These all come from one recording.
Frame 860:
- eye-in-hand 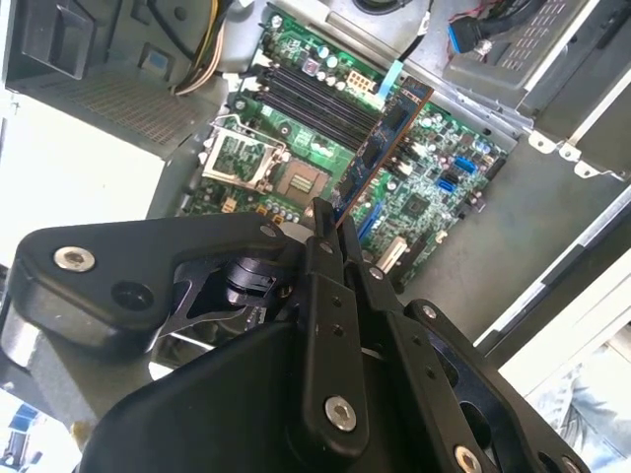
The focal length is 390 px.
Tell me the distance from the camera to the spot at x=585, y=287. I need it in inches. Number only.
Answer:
9.4
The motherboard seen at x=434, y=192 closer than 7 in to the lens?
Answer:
Nope
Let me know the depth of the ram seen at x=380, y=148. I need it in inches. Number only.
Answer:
6.0
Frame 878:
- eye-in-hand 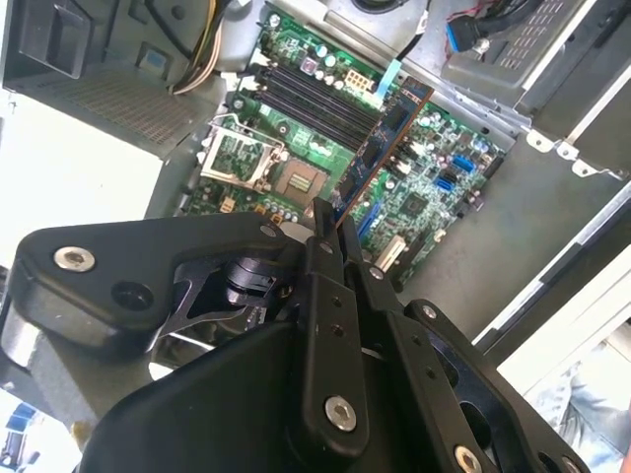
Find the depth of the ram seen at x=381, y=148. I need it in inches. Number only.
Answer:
6.0
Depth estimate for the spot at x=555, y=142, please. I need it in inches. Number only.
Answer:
8.4
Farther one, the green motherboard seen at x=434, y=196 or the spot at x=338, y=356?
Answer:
green motherboard seen at x=434, y=196
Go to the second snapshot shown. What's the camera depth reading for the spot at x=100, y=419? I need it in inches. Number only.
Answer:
2.2
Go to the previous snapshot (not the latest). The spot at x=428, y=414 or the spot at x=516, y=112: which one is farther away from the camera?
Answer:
spot at x=516, y=112
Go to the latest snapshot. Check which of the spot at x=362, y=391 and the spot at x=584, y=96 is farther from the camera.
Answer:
spot at x=584, y=96
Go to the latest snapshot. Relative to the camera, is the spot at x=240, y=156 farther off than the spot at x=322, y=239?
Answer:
Yep
